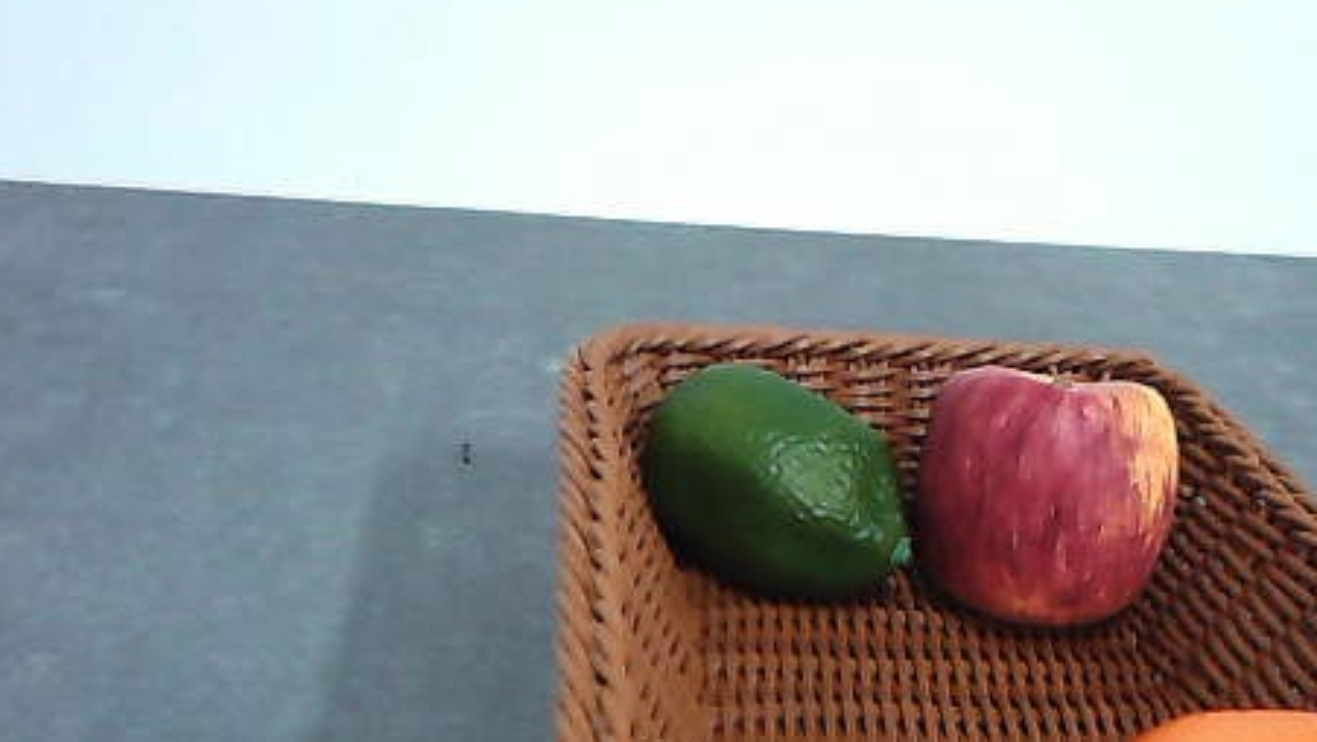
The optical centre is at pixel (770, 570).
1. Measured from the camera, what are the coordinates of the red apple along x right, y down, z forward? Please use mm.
(71, -20, 339)
